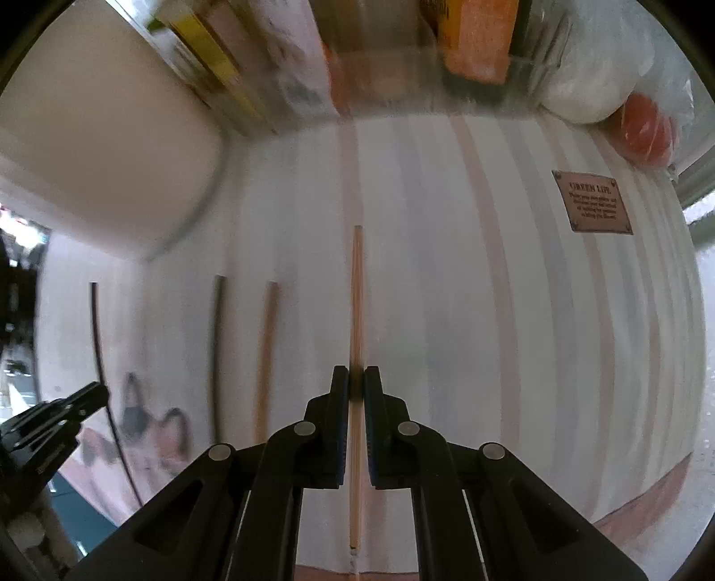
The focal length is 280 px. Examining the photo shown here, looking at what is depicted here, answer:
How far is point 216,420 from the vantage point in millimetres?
148

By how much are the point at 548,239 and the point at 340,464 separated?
0.530 ft

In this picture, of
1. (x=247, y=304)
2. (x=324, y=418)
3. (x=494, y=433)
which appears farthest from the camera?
(x=247, y=304)

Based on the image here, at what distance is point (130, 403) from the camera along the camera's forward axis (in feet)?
0.52

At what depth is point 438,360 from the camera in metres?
0.13

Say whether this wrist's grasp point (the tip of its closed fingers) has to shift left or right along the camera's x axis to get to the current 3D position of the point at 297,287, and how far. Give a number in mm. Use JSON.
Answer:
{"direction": "left", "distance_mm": 35}

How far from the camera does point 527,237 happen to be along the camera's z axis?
0.14m

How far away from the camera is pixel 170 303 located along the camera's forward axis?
6.45 inches

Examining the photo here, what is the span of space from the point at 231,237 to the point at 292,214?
0.146ft

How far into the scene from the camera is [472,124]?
0.15 meters

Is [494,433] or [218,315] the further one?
[218,315]

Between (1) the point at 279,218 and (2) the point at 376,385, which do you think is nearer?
(2) the point at 376,385

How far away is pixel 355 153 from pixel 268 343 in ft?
0.42

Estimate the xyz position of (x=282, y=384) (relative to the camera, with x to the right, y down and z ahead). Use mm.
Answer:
(-42, 45, 148)

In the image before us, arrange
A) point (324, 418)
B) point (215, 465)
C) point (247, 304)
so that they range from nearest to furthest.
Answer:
point (215, 465)
point (324, 418)
point (247, 304)

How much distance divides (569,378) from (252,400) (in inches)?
7.32

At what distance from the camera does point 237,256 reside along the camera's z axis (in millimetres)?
162

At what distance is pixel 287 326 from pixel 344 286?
39 millimetres

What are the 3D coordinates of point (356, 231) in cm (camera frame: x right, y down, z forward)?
(0.0, -4.1, 15.2)

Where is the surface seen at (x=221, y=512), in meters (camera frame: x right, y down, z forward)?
(-0.029, 0.045, 0.042)

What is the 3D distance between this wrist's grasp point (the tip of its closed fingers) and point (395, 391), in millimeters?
21

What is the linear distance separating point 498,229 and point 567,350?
8.1cm

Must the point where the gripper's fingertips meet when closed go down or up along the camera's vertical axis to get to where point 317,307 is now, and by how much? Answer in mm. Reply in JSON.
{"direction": "up", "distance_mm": 35}

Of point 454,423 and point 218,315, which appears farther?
point 218,315

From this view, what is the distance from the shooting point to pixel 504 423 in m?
0.12

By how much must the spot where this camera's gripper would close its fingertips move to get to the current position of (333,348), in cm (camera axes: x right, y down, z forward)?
(-1.4, -1.3, 1.8)

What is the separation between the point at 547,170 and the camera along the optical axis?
0.14 meters
